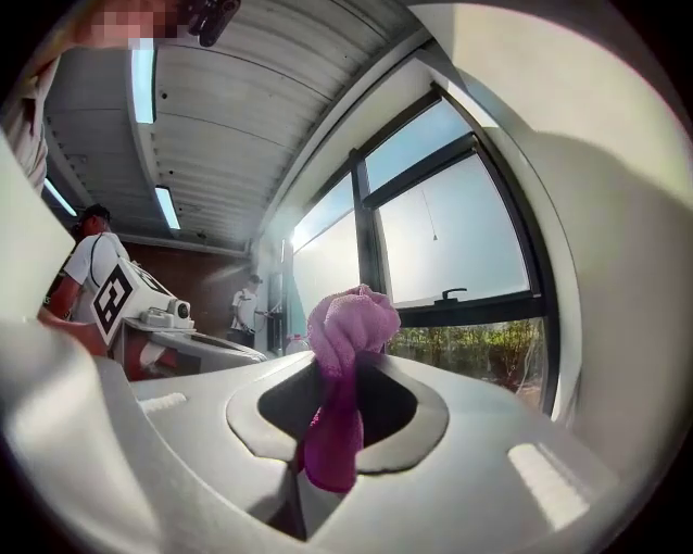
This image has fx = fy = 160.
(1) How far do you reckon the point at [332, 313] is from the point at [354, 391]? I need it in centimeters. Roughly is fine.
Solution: 5 centimeters
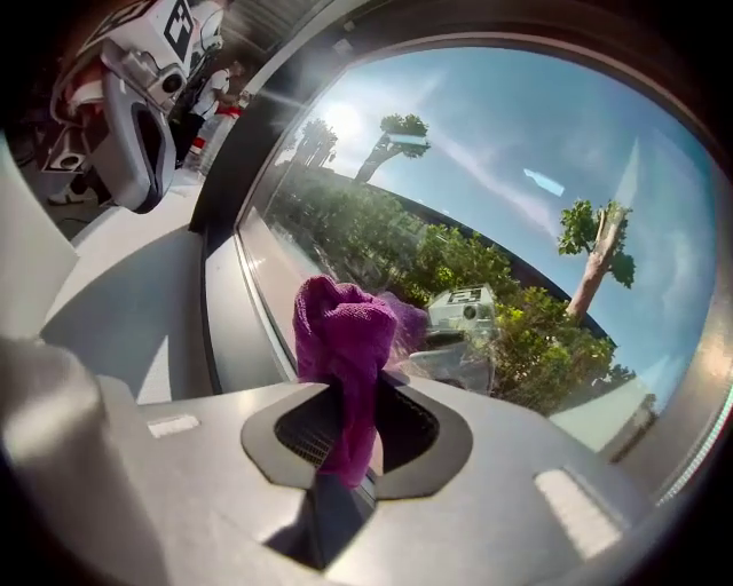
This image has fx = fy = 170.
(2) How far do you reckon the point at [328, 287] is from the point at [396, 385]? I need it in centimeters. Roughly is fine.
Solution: 7 centimeters
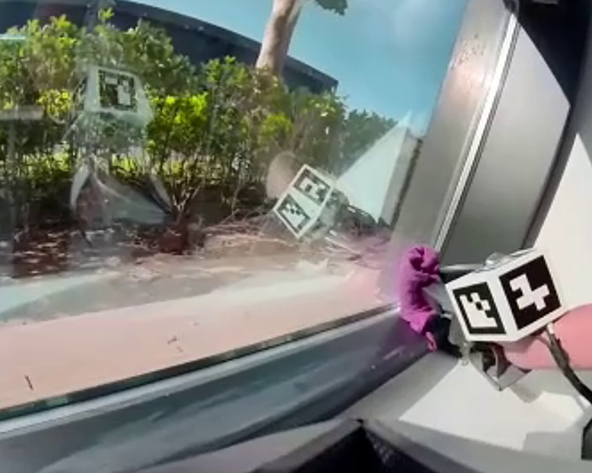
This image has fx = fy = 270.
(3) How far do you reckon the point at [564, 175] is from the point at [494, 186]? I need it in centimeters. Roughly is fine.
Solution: 11 centimeters
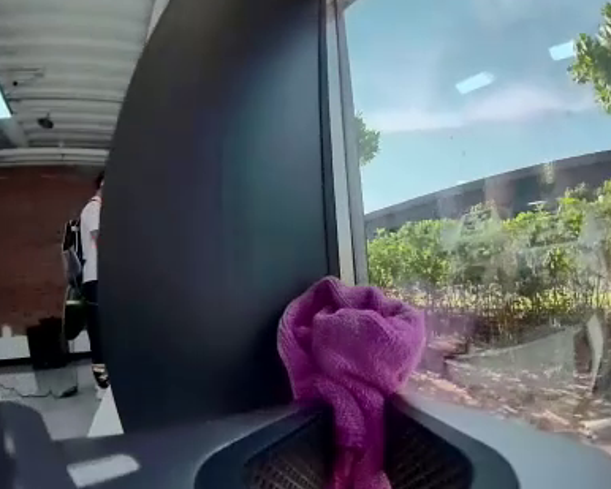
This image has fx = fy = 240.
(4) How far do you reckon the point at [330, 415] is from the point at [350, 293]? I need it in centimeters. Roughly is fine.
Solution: 5 centimeters
